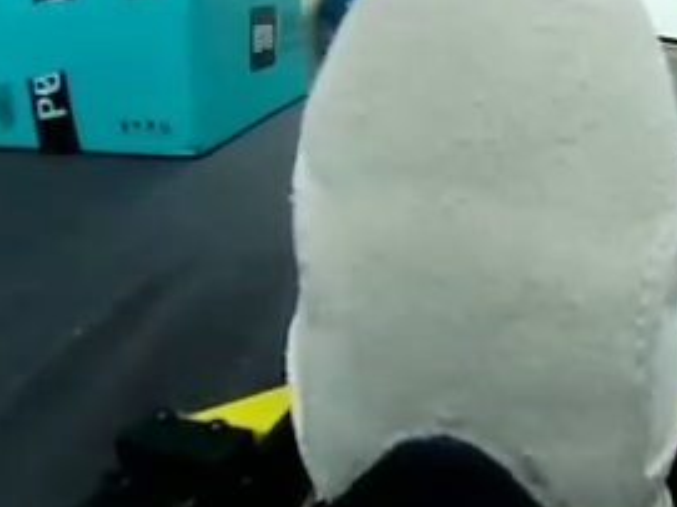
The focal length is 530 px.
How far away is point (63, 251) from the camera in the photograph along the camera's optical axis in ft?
0.862

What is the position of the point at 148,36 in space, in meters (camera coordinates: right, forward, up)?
(-0.150, 0.352, 0.152)

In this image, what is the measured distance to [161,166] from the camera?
37.9 cm

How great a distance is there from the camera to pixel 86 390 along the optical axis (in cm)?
16.8

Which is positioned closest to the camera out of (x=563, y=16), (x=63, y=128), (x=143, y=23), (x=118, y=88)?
(x=563, y=16)

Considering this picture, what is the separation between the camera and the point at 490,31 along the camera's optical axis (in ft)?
0.161

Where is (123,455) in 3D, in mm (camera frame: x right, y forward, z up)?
(-37, 77, -33)

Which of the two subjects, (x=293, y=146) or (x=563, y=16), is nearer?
(x=563, y=16)

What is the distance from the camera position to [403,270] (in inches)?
2.40

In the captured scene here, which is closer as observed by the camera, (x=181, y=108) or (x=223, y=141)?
(x=181, y=108)

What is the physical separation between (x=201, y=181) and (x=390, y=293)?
308 mm

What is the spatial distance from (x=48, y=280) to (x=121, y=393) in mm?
102

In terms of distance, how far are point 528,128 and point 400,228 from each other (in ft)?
0.061

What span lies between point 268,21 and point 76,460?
1.381ft

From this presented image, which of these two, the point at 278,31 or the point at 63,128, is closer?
the point at 63,128

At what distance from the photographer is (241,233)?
0.273 m

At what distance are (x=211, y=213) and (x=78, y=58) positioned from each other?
21.0 centimetres

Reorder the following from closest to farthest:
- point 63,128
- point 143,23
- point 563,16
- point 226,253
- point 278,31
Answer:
point 563,16, point 226,253, point 143,23, point 63,128, point 278,31

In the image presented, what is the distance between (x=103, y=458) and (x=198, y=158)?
0.931 feet

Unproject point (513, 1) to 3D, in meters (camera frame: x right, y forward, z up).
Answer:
(0.017, 0.047, 0.026)

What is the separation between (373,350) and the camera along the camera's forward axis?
0.063m

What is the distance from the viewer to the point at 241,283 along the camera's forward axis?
0.229m

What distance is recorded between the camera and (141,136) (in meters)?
0.392
